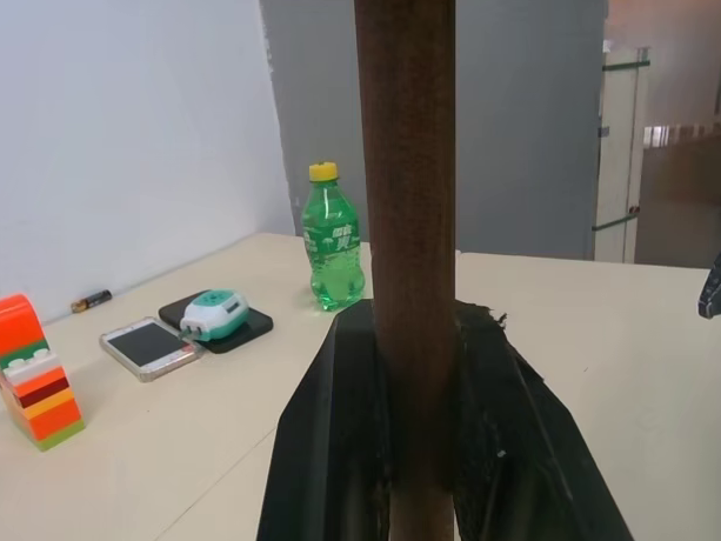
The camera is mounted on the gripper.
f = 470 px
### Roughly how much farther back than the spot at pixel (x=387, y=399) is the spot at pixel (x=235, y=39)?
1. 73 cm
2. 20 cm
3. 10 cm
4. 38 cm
1

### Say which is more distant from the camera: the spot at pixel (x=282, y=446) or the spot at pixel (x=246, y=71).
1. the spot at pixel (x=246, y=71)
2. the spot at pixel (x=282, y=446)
1

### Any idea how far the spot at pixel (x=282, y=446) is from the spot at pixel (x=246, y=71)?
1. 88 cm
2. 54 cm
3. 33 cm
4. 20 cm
1

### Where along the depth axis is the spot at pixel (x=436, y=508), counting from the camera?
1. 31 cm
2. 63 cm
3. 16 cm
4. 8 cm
4

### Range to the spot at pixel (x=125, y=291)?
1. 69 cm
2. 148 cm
1

